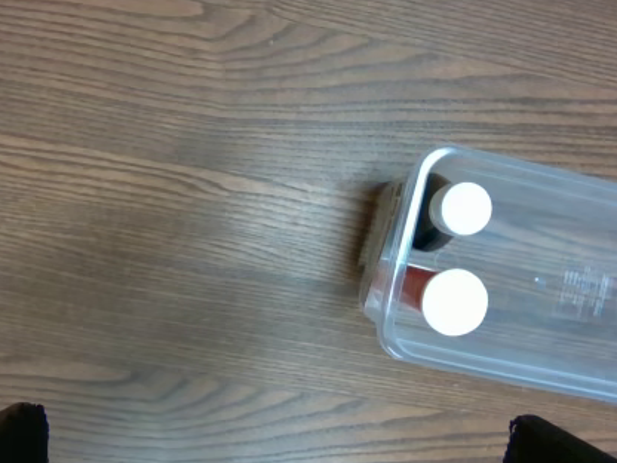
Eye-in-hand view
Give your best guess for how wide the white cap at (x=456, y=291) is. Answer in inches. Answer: 1.3 in wide.
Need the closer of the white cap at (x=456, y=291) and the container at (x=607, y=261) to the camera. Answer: It's the white cap.
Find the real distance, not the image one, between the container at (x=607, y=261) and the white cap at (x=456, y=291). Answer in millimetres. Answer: Somewhere around 246 mm.
